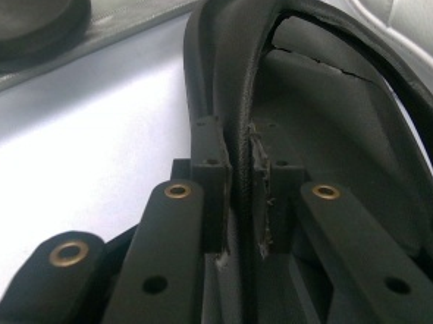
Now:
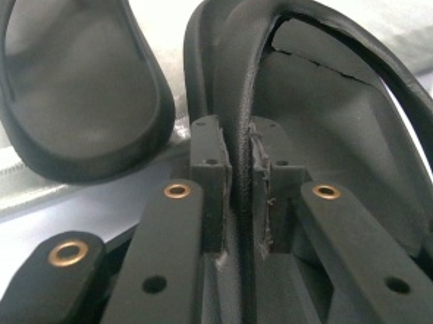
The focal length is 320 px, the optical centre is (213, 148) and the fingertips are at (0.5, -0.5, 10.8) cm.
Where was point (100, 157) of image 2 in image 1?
[24, 38]
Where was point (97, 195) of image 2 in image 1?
[36, 86]
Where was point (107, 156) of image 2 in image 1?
[30, 36]
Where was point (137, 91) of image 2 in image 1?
out of view
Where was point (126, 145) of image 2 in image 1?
[46, 28]
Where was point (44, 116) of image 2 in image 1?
out of view
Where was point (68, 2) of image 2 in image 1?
out of view
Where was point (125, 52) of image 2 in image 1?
out of view
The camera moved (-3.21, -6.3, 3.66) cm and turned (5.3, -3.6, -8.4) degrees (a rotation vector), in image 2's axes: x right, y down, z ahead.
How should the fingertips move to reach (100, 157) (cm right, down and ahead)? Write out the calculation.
In image 1: (24, 38)
Lens distortion: small
With the camera's turn undone = (24, 38) rotated by (-5.3, 3.6, 8.4) degrees = (70, 50)
Disparity in y = 50 - 157 = -107 px
Pixels from centre = 50 - 148 = -98 px
Depth = (focal length * move down - pixels from centre * move ahead) / disparity = (320 * (-6.3) - (-98) * 3.66) / (-107) = (-2016 - (-358.68)) / (-107) = -1657.32 / (-107) = 15.5 cm
Right of the camera = (x - centre x) * depth / focal length = (100 - 213) * 15.5 / 320 = -5.5 cm
Down from the camera = (y - centre y) * depth / focal length = (157 - 148) * 15.5 / 320 = 0.4 cm
From the fingertips = (right, down, depth) - fingertips = (-5.5, 0.4, 15.5) - (0.5, -0.5, 10.8) = (-6.0, 0.9, 4.7) cm
If I closed now, would that point be between the fingertips? no
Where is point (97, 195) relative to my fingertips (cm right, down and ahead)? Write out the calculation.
In image 1: (36, 86)
Lens distortion: small
With the camera's turn undone = (36, 86) rotated by (-5.3, 3.6, 8.4) degrees = (72, 95)
Disparity in y = 95 - 195 = -100 px
Pixels from centre = 95 - 148 = -53 px
Depth = (focal length * move down - pixels from centre * move ahead) / disparity = (320 * (-6.3) - (-53) * 3.66) / (-100) = (-2016 - (-193.98)) / (-100) = -1822.02 / (-100) = 18.2 cm
Right of the camera = (x - centre x) * depth / focal length = (97 - 213) * 18.2 / 320 = -6.6 cm
Down from the camera = (y - centre y) * depth / focal length = (195 - 148) * 18.2 / 320 = 2.7 cm
From the fingertips = (right, down, depth) - fingertips = (-6.6, 2.7, 18.2) - (0.5, -0.5, 10.8) = (-7.1, 3.2, 7.4) cm
If I closed now, would that point be between the fingertips? no
